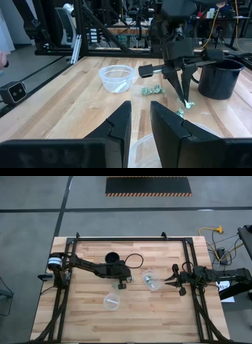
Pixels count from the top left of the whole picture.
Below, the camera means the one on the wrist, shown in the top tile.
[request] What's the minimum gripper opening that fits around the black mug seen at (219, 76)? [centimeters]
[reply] 9.0
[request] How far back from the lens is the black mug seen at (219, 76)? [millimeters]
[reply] 391
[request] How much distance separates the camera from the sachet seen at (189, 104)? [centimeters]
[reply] 38.0
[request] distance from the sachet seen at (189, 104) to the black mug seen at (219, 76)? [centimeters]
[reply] 10.9
